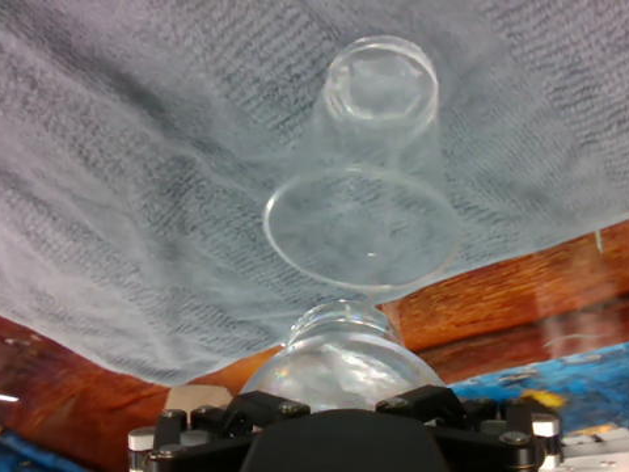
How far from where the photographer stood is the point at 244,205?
367mm

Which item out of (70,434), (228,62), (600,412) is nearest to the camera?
(228,62)

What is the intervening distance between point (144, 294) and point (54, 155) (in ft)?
0.503

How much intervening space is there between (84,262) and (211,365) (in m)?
0.176

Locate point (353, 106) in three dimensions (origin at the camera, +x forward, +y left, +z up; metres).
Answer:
(0.287, -0.019, 0.062)

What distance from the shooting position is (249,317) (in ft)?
1.598

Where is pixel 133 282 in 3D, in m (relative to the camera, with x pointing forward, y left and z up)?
(0.470, 0.141, -0.036)

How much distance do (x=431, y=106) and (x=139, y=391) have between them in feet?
1.752

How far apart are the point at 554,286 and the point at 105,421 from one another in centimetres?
63.2

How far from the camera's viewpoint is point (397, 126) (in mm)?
289

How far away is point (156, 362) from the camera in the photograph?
1.939 feet

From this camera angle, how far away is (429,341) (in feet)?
1.571

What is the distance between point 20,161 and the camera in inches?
14.63

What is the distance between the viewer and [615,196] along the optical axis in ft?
1.002

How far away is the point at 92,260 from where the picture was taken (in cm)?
45.2

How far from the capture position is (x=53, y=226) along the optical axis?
1.393 ft

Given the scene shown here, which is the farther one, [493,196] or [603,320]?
[603,320]

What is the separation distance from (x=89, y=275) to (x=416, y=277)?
0.316 metres

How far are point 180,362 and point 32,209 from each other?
23.0 centimetres

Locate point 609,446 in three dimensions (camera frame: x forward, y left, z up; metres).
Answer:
(0.588, -0.301, -0.215)

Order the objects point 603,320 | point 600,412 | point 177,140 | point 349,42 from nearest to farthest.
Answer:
point 349,42, point 177,140, point 603,320, point 600,412

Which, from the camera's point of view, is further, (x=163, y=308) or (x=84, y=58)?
(x=163, y=308)

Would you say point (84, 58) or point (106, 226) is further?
point (106, 226)
